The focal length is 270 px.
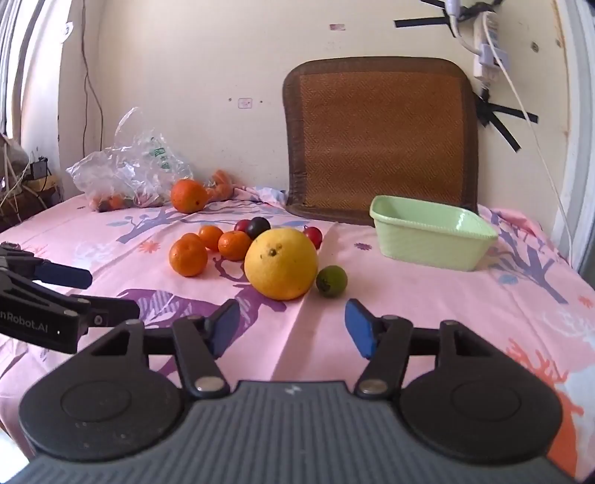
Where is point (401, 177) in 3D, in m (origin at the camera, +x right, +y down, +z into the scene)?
(0.213, -0.116, 0.495)

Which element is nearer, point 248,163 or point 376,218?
point 376,218

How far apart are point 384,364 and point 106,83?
97.0 centimetres

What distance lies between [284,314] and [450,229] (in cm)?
20.8

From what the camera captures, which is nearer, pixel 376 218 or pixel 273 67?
pixel 376 218

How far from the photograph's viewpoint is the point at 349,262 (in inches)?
12.42

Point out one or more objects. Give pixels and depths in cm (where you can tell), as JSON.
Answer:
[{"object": "large orange", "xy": [188, 196], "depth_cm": 45.6}, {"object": "empty green basin", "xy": [431, 232], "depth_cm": 28.8}, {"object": "clear plastic bag", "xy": [130, 171]}, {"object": "big yellow grapefruit", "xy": [281, 263], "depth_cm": 21.7}, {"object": "brown woven mat", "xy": [379, 137], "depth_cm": 48.6}]

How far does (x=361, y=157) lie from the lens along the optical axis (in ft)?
1.67

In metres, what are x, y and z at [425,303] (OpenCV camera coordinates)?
(0.128, 0.062, 0.236)

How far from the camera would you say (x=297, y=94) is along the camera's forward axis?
0.51 m

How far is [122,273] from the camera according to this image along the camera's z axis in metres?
0.27

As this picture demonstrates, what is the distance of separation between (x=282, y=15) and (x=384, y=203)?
45.5 cm

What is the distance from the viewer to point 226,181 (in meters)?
0.60

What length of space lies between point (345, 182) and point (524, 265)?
14.47 inches

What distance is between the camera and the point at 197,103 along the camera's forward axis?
0.58 m

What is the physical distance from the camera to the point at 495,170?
44.5cm

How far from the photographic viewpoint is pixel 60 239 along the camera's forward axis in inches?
13.36

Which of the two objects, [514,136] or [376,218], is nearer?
[376,218]
